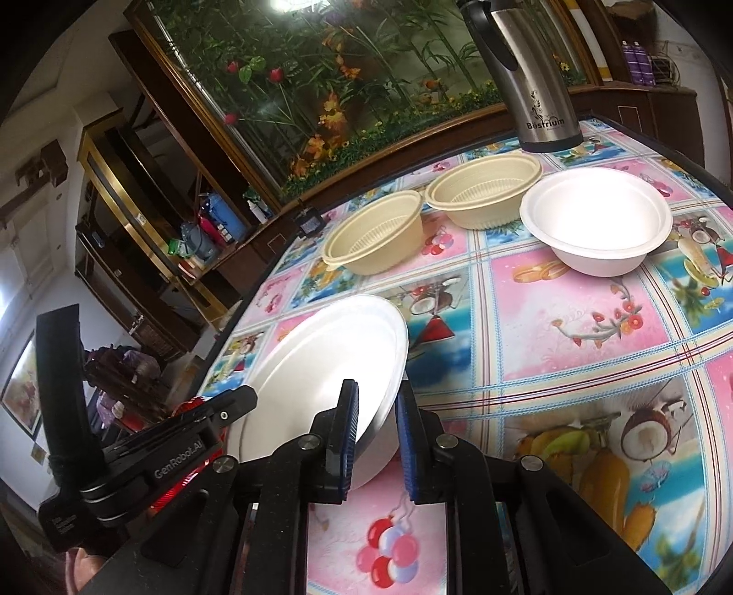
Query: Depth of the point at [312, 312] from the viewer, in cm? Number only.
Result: 35.1
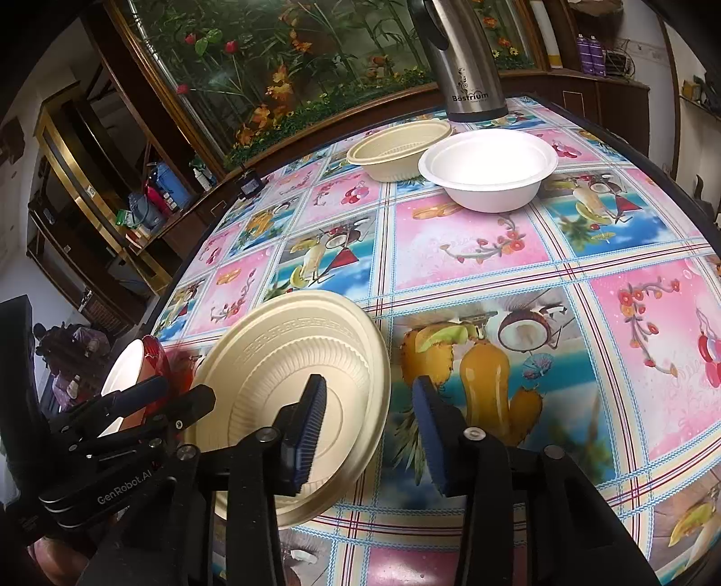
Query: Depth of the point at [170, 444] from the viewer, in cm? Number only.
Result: 9.6
